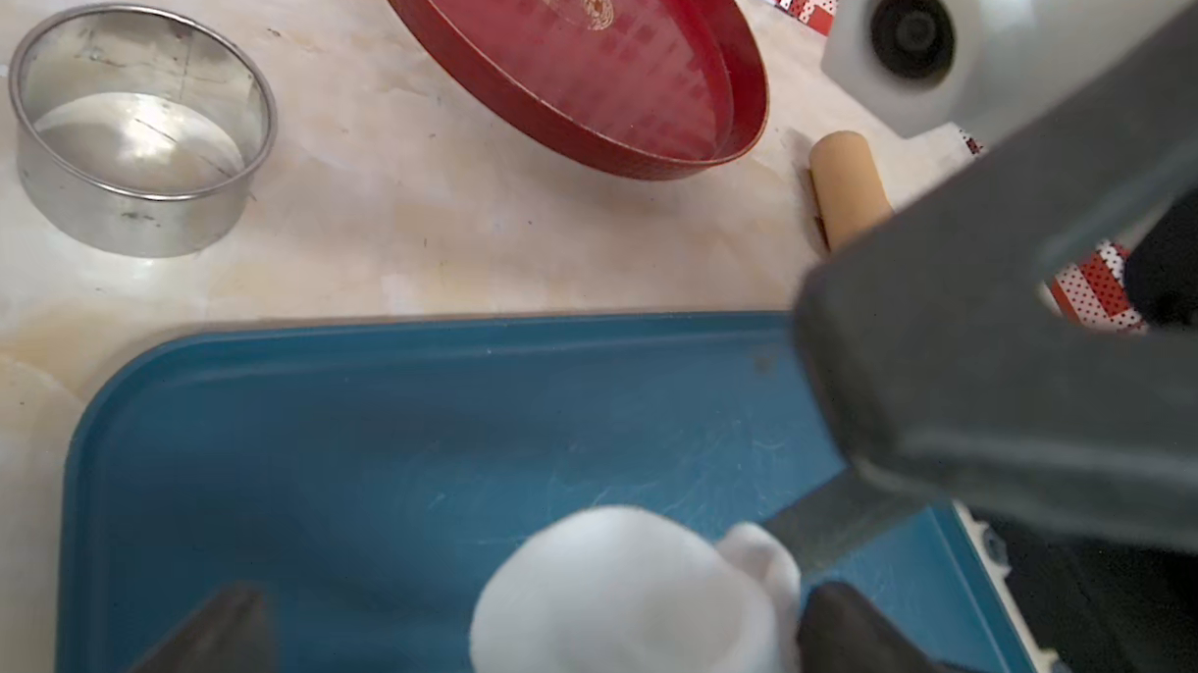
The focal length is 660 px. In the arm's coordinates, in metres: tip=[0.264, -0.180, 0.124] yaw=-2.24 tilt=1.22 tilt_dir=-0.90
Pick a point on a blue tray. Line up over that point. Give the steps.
Blue tray: at (344, 466)
Where the gripper would land: (528, 621)
Error right in the picture ≈ -0.002 m
Error up in the picture ≈ 0.058 m
Picture right, in the arm's axes = (cos(yaw), sin(yaw)) = (cos(-2.24), sin(-2.24)) = (-0.620, -0.784)
Picture up, in the arm's axes = (-sin(yaw), cos(yaw)) = (0.784, -0.620)
Move = error right × picture right + error up × picture up = -0.002 × (-0.620, -0.784) + 0.058 × (0.784, -0.620) = (0.047, -0.034) m
Goal = tip + move = (0.264, -0.180) + (0.047, -0.034) = (0.311, -0.214) m
Length of the move = √(0.047² + (-0.034)²) = 0.058 m
Lined up before moving (within 0.02 m)? 0.058 ≥ 0.02, so no
